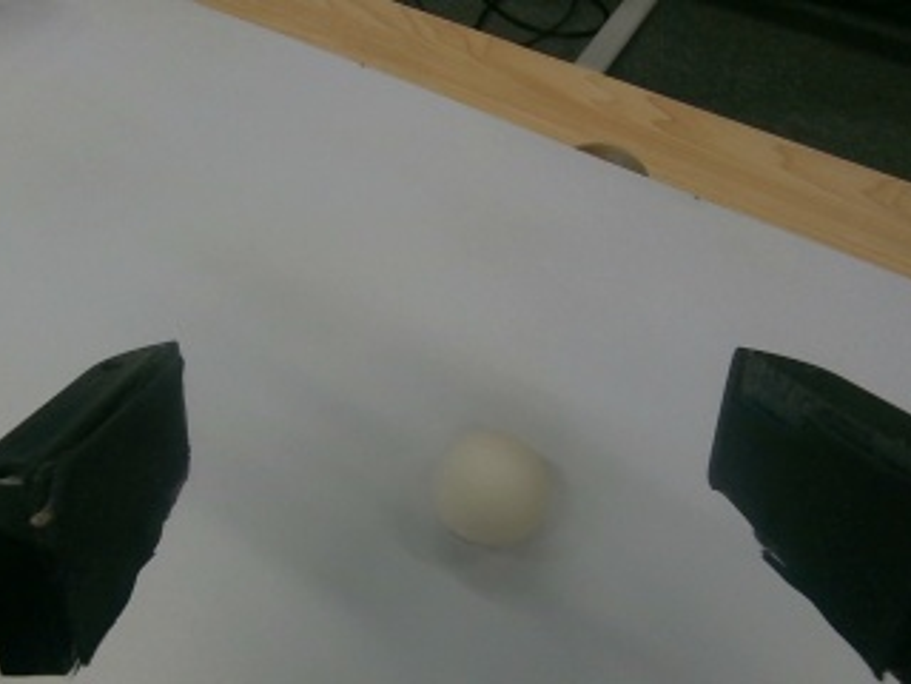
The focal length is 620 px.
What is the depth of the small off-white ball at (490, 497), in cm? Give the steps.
Real size: about 3.6 cm
Endpoints: (470, 540), (519, 441)
Size in the image = sqrt((519 - 470)^2 + (540 - 441)^2) = 110 px
Distance = focal length * real size / size in the image = 620 * 3.6 / 110 = 20.3 cm
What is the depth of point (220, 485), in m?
0.23
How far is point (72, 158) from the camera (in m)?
0.32
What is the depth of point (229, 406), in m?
0.25
